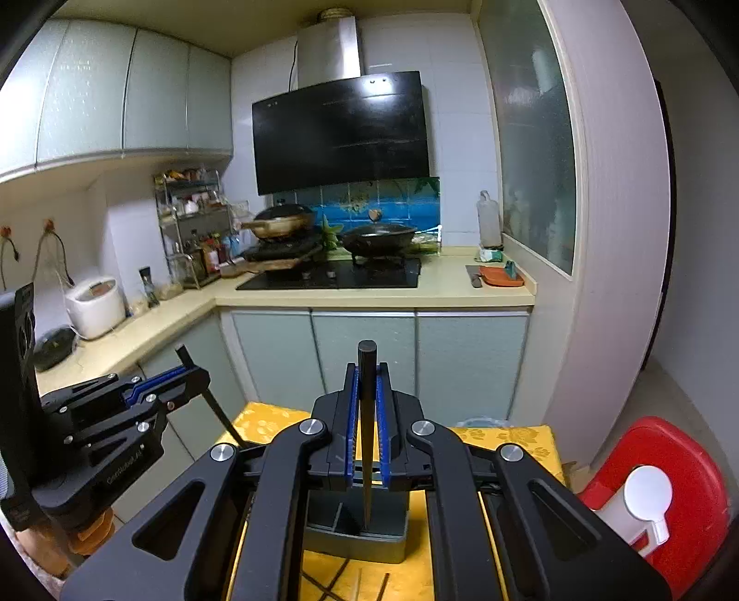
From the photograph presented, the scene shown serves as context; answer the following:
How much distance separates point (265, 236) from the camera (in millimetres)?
1127

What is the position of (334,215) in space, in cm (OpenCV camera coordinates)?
(-16.4, -44.8, 139.1)

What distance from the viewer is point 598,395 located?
576 mm

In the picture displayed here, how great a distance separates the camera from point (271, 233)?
1.098 metres

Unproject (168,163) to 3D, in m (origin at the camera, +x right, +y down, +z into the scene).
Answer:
(-0.970, -0.683, 1.015)

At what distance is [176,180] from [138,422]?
1.398 meters

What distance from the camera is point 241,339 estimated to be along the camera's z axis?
110.6 centimetres

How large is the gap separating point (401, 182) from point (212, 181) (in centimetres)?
102.7

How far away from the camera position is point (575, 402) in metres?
0.599

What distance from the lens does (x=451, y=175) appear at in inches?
47.25

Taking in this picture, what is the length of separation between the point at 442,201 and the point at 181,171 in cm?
131.1

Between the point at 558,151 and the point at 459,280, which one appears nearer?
the point at 558,151

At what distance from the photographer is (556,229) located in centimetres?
61.7

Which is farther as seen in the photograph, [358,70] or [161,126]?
[358,70]

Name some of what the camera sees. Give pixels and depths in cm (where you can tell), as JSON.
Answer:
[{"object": "grey holder", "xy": [356, 536], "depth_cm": 22.1}, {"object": "yellow table", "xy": [508, 437]}]

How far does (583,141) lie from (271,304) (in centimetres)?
105.7

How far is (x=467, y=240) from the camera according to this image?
4.285 ft

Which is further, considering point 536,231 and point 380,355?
point 380,355
